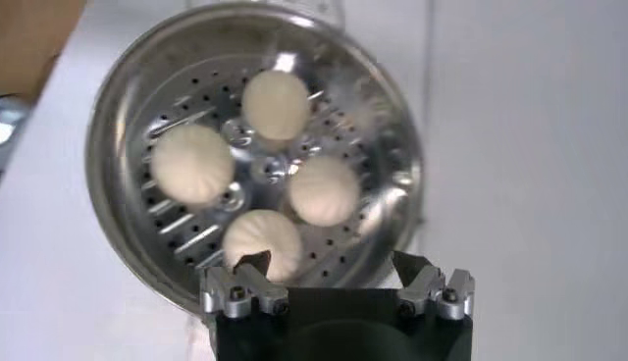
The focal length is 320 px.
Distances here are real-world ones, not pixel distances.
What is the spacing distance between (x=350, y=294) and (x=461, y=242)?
0.398 metres

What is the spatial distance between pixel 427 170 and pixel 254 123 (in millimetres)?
345

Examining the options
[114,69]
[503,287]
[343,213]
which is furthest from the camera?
[503,287]

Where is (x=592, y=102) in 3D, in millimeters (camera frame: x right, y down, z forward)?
(546, -158, 633)

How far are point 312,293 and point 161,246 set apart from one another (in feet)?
0.655

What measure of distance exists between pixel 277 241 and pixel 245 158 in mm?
109

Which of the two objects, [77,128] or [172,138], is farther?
[77,128]

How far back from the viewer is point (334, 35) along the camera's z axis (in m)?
0.338

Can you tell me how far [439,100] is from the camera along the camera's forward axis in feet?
1.981

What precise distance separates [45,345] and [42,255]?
0.103 meters

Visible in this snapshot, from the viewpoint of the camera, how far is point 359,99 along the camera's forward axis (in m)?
0.379

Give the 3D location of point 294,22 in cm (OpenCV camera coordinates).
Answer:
(-2.4, -16.6, 33.2)

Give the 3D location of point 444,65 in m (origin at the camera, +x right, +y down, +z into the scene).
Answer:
(0.243, -0.224, 0.614)

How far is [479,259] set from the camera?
1.629ft

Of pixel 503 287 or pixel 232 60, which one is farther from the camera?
pixel 503 287

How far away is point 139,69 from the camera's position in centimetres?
28.5

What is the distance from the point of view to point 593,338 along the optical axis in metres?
0.529

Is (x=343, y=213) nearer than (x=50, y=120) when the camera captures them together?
Yes

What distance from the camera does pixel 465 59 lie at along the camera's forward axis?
22.13 inches

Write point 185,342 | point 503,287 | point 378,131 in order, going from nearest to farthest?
point 378,131 < point 185,342 < point 503,287

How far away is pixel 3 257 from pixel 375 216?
0.437 metres

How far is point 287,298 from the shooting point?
150mm

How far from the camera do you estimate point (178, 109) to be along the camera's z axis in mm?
341
